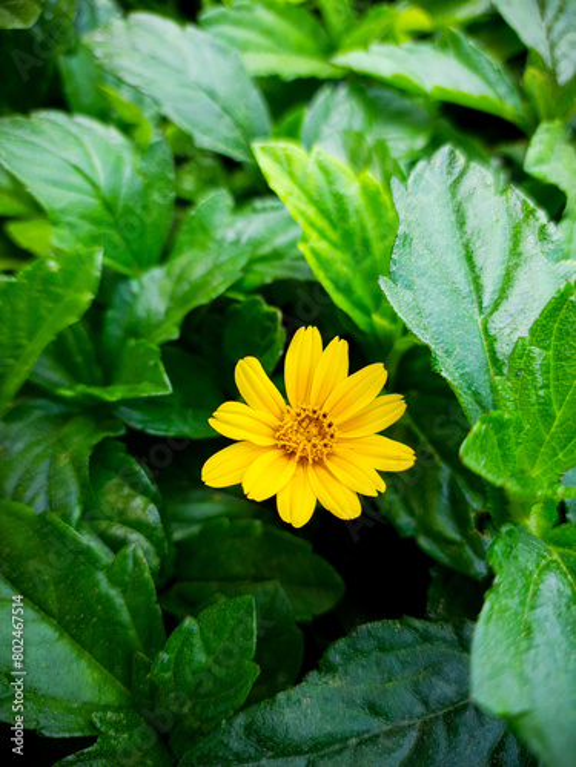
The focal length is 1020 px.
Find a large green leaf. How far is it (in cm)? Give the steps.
Position in the image: (443, 74)
Edges: (337, 55), (519, 95)
Size in pixels = √((519 - 337)² + (95 - 55)²) = 186 px
Physical size ≈ 3.0 cm
Depth = focal length × physical size / size in pixels = 1020 × 3.0 / 186 = 16.5 cm
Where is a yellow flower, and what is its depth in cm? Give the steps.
Position in the image: (309, 433)
Edges: (205, 464), (404, 405)
Size in pixels = √((404 - 205)² + (464 - 405)²) = 208 px
Physical size ≈ 2.6 cm
Depth = focal length × physical size / size in pixels = 1020 × 2.6 / 208 = 12.8 cm
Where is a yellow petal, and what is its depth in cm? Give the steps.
Position in the image: (301, 364)
Edges: (294, 407), (309, 327)
Size in pixels = √((309 - 294)² + (407 - 327)²) = 81 px
Physical size ≈ 1.0 cm
Depth = focal length × physical size / size in pixels = 1020 × 1.0 / 81 = 12.6 cm
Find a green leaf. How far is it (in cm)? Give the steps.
Position in the image: (337, 224)
Edges: (288, 141), (389, 321)
Size in pixels = √((389 - 288)² + (321 - 141)²) = 206 px
Physical size ≈ 2.8 cm
Depth = focal length × physical size / size in pixels = 1020 × 2.8 / 206 = 13.9 cm
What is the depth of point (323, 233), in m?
0.14
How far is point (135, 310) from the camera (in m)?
0.14
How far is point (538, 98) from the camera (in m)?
0.16
